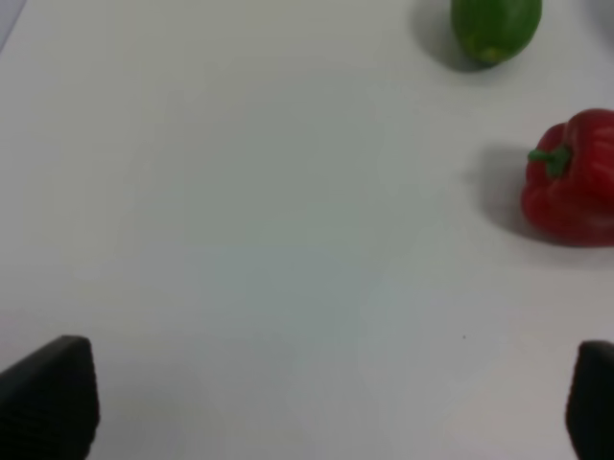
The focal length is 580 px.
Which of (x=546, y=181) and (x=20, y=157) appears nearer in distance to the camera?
(x=546, y=181)

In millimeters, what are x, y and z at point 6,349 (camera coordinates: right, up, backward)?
(-184, -70, -354)

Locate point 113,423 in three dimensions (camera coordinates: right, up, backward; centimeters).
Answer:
(-11.5, -10.9, -33.9)

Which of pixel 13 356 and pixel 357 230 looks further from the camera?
pixel 357 230

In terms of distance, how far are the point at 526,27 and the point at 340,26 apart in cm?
14.9

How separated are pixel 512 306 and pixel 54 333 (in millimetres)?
290

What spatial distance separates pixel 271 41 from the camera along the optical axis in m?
0.479

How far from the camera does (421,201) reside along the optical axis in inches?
16.35

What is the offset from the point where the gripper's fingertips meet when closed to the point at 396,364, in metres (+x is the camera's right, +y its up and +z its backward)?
(0.049, -0.051, -0.237)

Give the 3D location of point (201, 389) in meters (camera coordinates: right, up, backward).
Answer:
(-0.066, -0.093, -0.350)

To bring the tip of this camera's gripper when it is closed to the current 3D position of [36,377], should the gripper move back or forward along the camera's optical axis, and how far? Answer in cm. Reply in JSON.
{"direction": "back", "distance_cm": 2.2}

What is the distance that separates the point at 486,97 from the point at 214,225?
0.778ft

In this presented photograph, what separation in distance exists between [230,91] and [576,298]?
28.9 centimetres

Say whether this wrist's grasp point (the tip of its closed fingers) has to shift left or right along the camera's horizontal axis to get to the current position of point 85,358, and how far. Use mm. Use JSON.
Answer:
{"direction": "left", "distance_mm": 50}

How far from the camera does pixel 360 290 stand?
38.2 centimetres

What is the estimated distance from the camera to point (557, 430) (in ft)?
1.122

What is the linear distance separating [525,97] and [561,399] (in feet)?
0.771

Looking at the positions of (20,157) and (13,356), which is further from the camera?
(20,157)

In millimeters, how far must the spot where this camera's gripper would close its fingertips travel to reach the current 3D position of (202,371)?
247

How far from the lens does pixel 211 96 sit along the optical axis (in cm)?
44.9

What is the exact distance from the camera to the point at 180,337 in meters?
0.363

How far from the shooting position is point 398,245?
399 millimetres

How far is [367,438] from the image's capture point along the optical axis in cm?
33.8

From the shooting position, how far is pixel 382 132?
0.441 meters

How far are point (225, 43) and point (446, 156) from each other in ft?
0.656
